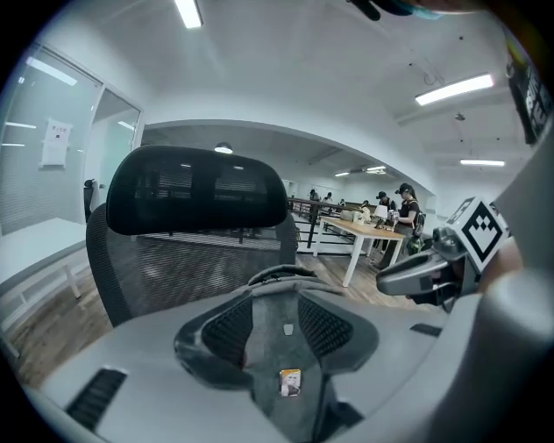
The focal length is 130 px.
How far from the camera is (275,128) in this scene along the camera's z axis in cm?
210.1

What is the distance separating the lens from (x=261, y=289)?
23.2cm

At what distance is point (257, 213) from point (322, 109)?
2.930m

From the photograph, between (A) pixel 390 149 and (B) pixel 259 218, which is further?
(A) pixel 390 149

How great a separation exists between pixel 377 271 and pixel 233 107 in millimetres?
3979

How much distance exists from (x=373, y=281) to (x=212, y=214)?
246.8cm

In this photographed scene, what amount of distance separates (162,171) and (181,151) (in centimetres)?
5.8

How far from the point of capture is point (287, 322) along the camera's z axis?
0.216 metres

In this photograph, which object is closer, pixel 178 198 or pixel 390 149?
pixel 178 198

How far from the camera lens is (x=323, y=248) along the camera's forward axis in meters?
2.683

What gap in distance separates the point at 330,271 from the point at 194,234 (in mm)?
2142

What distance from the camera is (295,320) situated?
218 millimetres

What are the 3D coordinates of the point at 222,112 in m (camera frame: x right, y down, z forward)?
(-0.961, -1.924, 1.852)

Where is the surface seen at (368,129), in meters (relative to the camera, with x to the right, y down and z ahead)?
(2.042, -2.072, 2.260)

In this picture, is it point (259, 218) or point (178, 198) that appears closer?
point (178, 198)

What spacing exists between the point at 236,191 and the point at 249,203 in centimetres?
4.1

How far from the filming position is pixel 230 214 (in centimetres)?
28.9

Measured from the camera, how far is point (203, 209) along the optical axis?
25.9cm

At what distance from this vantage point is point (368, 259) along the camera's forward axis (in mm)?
2540

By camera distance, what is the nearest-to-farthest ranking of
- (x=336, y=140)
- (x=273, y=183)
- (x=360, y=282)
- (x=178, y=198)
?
(x=178, y=198), (x=273, y=183), (x=360, y=282), (x=336, y=140)

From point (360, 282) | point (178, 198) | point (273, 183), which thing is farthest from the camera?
point (360, 282)

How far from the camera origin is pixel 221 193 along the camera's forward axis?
26.9cm

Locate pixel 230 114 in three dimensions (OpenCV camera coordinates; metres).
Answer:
(-0.818, -1.880, 1.880)
